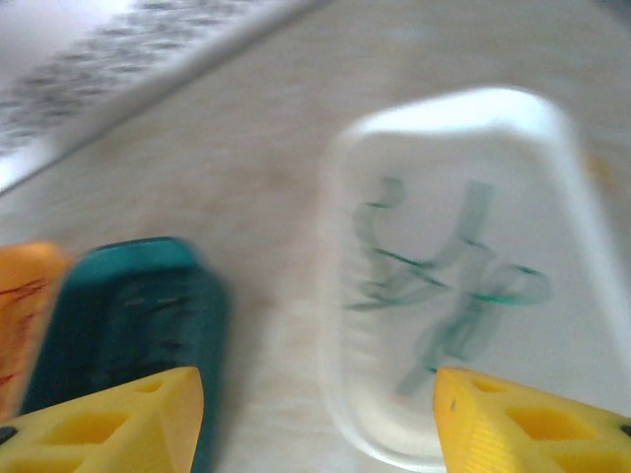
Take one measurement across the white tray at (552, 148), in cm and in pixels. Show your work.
Physical size ≈ 22.4 cm
Opposite edges: (318, 321), (609, 230)
Size in the image = sqrt((609 - 318)^2 + (321 - 230)^2) = 305 px
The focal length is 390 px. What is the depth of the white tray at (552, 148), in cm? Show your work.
Distance = focal length * physical size / size in the image = 390 * 22.4 / 305 = 28.6 cm
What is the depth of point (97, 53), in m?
0.474
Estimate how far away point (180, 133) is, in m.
0.486
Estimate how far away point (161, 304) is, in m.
0.382
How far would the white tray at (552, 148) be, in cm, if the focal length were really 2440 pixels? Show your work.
Distance = focal length * physical size / size in the image = 2440 * 22.4 / 305 = 179.2 cm
